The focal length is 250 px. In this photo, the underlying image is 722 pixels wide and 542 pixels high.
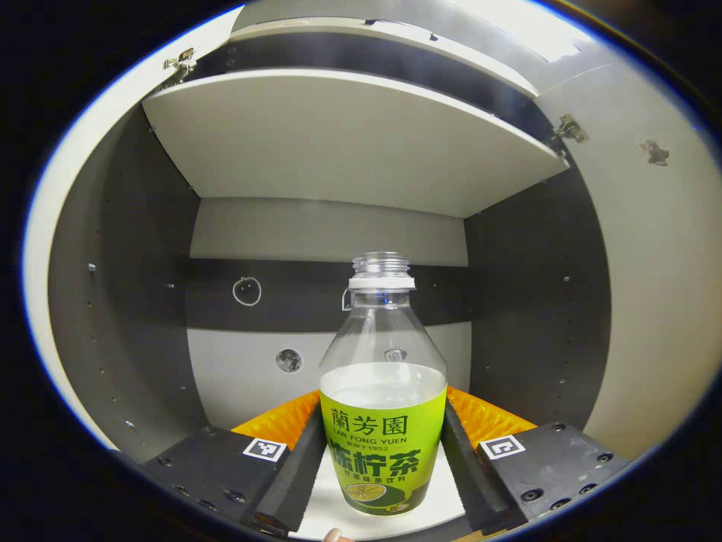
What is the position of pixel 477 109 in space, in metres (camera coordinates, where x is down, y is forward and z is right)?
(-0.184, 0.166, 0.110)

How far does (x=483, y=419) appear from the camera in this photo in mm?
83

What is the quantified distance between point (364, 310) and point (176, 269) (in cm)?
30.6

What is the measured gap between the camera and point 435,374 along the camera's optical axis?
91 millimetres

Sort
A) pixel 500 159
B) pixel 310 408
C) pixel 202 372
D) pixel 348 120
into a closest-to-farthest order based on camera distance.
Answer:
pixel 310 408 → pixel 348 120 → pixel 500 159 → pixel 202 372

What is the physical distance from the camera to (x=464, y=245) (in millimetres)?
438

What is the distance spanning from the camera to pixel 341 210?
38.1 cm

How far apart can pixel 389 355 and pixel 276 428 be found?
0.071 m

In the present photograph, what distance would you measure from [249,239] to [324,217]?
12.4 cm

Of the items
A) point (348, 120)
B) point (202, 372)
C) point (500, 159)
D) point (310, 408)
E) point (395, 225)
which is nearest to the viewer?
point (310, 408)

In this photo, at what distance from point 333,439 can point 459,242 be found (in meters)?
0.435

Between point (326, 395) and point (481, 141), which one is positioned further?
point (481, 141)

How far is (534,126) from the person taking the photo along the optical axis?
23.1cm

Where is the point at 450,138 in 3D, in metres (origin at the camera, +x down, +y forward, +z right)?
(-0.163, 0.211, 0.093)

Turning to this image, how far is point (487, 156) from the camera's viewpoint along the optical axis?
9.20 inches

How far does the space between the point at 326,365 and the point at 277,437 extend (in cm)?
4.8

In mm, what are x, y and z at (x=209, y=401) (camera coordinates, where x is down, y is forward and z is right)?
(231, 272, -248)

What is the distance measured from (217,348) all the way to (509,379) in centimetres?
45.9

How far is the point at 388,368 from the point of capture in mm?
87

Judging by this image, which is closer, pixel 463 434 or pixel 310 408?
pixel 463 434

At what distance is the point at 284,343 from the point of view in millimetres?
321

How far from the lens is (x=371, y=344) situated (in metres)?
0.093

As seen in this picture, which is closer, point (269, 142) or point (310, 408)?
point (310, 408)
